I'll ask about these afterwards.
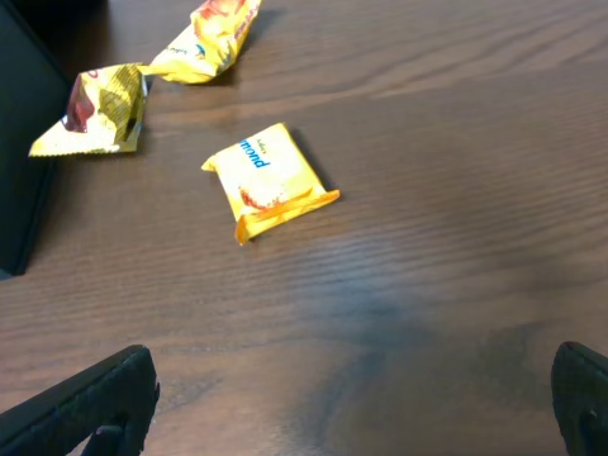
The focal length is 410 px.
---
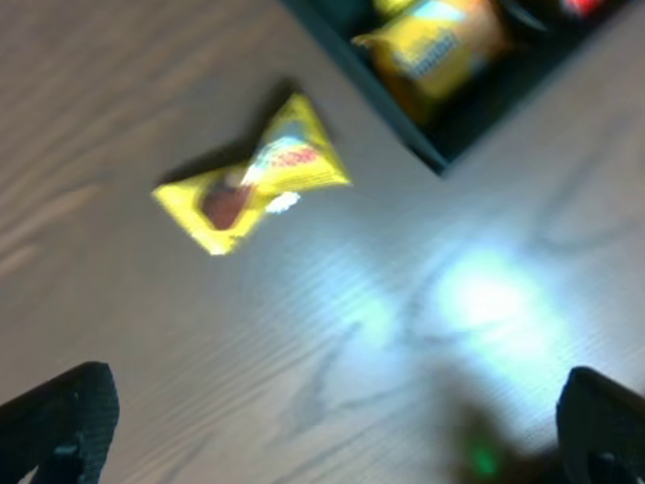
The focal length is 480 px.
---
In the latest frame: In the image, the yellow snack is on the right.
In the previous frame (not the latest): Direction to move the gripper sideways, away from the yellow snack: right.
